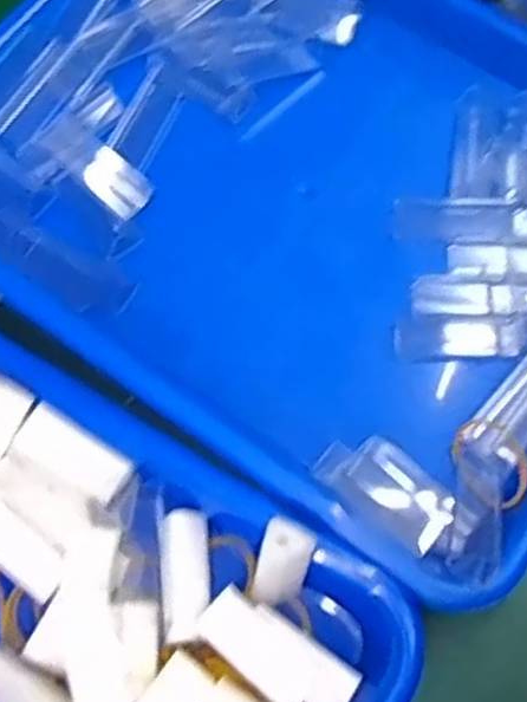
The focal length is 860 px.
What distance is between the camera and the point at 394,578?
32.6cm

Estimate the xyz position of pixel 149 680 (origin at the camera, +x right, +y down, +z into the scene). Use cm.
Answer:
(-4.0, 11.6, 32.1)

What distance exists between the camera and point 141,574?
34.3 centimetres

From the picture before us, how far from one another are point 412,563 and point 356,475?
0.04 m

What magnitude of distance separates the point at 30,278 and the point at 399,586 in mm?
197

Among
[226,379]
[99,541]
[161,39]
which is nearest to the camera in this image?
[99,541]

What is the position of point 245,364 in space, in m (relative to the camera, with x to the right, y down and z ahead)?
(-0.008, 0.005, 0.374)

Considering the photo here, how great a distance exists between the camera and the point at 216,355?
37.4cm

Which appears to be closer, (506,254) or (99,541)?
(99,541)

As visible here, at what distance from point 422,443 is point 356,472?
3.3cm

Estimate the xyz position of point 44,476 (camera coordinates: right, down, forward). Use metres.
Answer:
(-0.085, 0.048, 0.350)

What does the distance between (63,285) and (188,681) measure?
0.542 ft

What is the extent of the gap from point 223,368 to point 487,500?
12.0 centimetres

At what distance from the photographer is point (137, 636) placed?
32.7 cm

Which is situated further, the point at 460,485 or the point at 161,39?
the point at 161,39

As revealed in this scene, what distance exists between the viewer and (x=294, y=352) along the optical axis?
15.04 inches

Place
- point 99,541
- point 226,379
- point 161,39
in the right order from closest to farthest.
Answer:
1. point 99,541
2. point 226,379
3. point 161,39

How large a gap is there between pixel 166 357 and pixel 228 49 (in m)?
0.17

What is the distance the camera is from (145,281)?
38.7 cm

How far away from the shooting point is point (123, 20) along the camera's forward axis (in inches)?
16.96

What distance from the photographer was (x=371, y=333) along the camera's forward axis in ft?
1.27

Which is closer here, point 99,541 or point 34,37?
point 99,541

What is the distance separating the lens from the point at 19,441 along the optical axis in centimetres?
35.2
